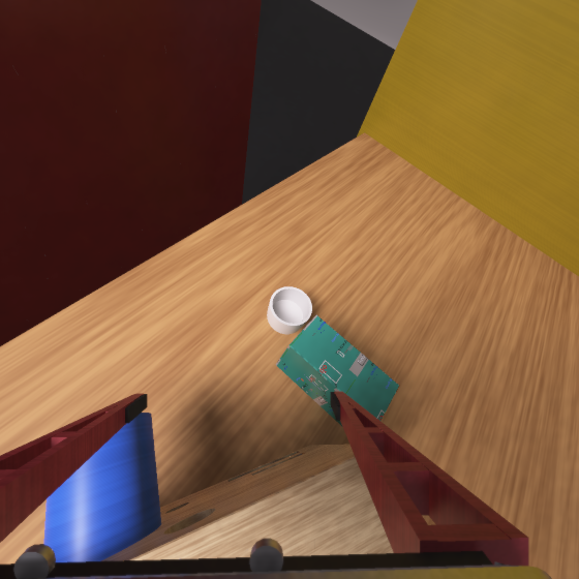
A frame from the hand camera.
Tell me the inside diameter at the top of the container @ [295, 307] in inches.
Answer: 1.5 in.
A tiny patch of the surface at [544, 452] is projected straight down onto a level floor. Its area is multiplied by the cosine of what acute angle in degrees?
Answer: 0°.
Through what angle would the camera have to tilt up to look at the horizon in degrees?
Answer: 57°.
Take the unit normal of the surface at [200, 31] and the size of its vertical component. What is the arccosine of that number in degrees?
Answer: 90°.
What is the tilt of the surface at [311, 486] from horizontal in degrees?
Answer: 0°.
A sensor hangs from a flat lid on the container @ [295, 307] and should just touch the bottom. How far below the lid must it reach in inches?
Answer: 0.9 in.
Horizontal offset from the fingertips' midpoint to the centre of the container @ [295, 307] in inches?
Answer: 4.4 in.
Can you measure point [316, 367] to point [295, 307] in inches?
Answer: 3.8 in.
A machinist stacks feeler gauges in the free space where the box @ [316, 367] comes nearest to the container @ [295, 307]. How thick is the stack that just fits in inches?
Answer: 0.2 in.
